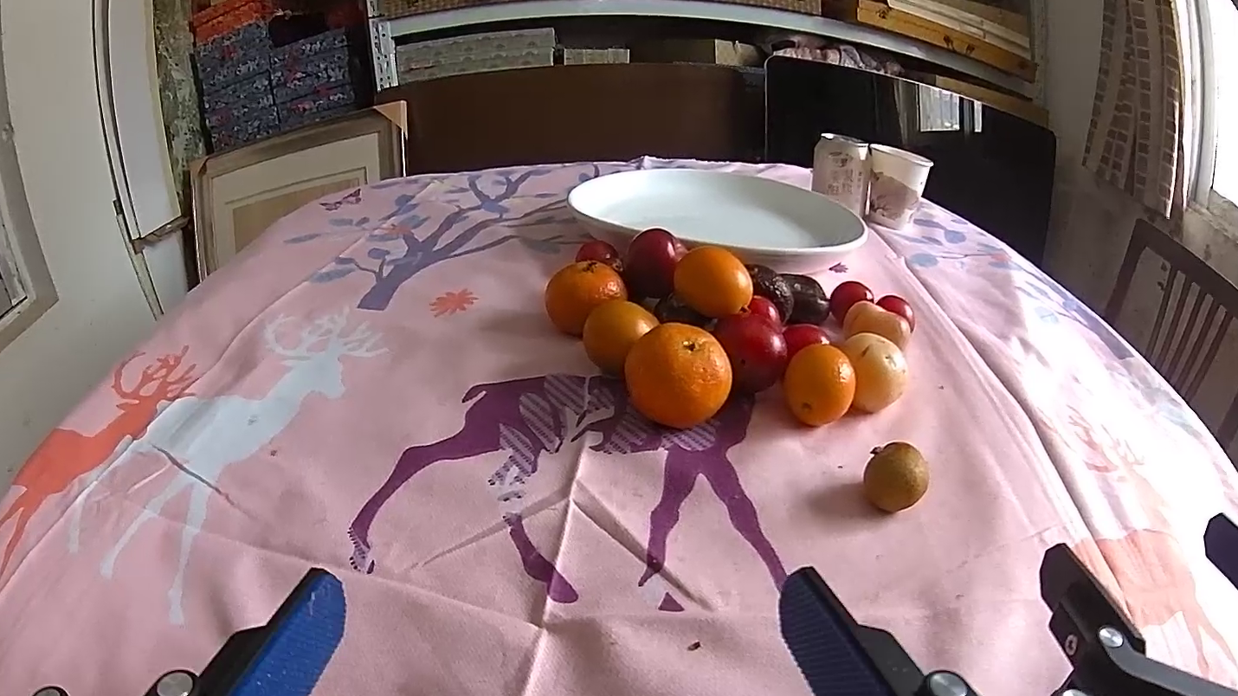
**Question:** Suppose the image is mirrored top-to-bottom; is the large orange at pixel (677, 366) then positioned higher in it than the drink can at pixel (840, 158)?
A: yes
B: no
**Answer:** A

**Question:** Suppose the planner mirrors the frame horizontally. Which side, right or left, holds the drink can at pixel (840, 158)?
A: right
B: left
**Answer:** B

